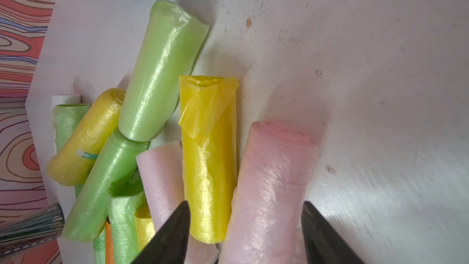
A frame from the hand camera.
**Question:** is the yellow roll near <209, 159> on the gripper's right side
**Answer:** Nope.

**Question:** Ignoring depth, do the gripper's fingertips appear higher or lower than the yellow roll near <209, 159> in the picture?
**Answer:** Lower.

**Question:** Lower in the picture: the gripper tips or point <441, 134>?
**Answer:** The gripper tips.

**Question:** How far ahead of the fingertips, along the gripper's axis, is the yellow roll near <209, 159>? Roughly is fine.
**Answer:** 6 cm.

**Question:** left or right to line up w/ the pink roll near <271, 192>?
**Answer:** Right.

